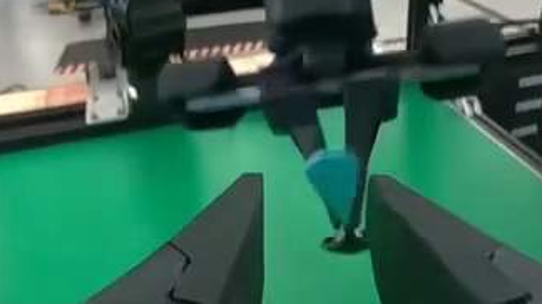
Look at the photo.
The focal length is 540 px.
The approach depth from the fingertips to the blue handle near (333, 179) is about 15.6 centimetres.
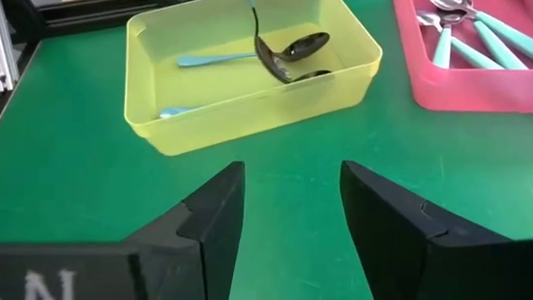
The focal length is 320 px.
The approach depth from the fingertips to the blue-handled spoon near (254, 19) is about 34.3 centimetres.
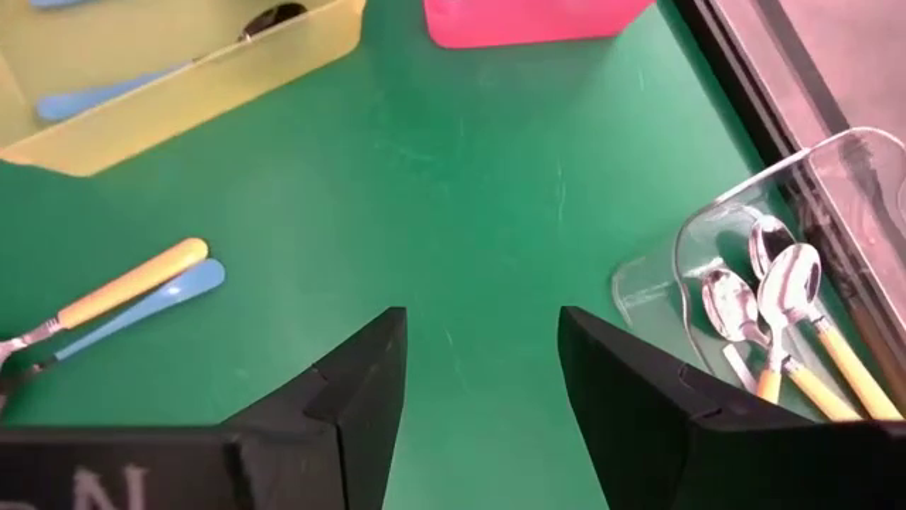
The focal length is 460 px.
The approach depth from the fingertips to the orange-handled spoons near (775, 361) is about 18.5 centimetres.
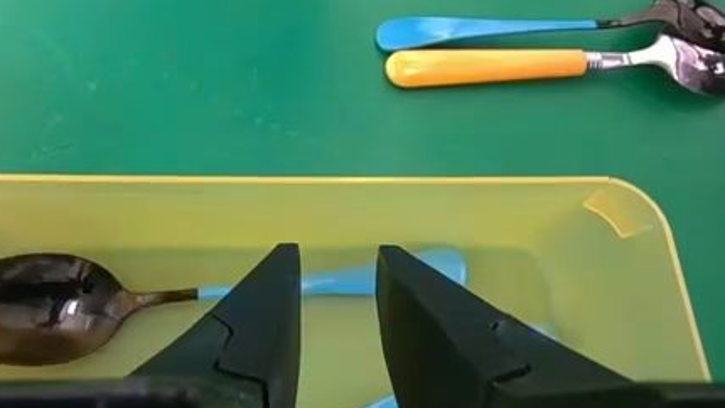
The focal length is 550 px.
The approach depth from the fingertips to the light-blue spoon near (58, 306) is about 6.6 centimetres.
